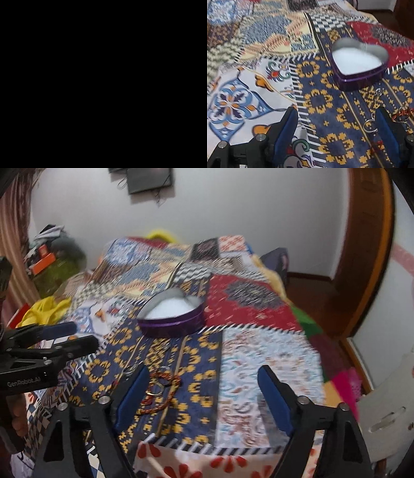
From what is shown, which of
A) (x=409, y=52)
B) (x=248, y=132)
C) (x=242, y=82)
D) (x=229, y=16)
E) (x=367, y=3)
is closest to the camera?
(x=248, y=132)

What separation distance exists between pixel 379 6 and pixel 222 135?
225.9 cm

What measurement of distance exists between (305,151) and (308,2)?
0.67m

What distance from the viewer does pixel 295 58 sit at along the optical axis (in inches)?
10.53

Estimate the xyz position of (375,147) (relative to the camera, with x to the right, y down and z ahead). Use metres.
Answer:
(0.073, 0.078, 0.143)

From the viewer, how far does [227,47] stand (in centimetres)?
30.8

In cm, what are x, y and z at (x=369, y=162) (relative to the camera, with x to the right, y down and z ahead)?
(6.1, 9.0, 13.1)

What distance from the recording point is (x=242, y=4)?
48.1cm

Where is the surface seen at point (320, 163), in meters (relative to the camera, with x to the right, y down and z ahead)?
(0.007, 0.083, 0.132)

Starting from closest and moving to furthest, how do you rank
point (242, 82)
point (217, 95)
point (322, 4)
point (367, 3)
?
point (217, 95) < point (242, 82) < point (322, 4) < point (367, 3)

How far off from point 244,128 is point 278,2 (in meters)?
0.69

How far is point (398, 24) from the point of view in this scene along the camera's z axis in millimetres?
1621

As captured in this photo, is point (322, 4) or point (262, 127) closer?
point (262, 127)

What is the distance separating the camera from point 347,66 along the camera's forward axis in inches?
8.57

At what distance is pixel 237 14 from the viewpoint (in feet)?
1.55

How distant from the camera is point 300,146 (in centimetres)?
14.0

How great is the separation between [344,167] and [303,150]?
0.153 feet

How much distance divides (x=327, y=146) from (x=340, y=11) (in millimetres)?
572

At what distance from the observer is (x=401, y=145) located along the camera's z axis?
2.38 inches

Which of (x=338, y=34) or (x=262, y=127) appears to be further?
(x=338, y=34)

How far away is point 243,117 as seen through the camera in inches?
6.33

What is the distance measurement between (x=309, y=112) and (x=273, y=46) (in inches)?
6.47

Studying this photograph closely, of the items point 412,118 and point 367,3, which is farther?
point 367,3
